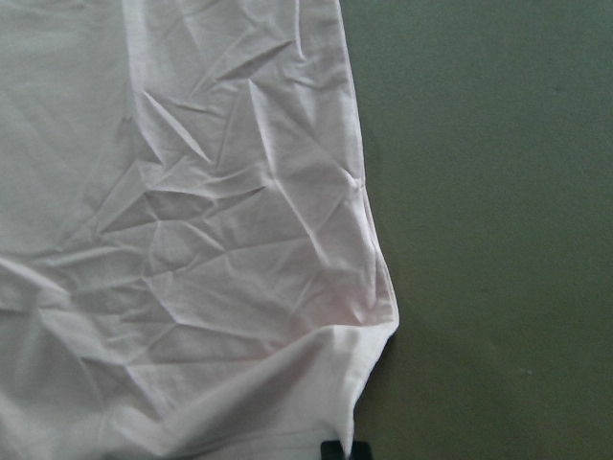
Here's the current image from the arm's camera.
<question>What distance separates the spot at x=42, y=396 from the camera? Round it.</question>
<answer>Roughly 21 cm.</answer>
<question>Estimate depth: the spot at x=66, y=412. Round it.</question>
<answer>21 cm.</answer>
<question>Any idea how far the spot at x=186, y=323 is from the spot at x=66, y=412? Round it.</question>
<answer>The distance is about 7 cm.</answer>
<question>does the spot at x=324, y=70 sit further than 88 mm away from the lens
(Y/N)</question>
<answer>Y</answer>
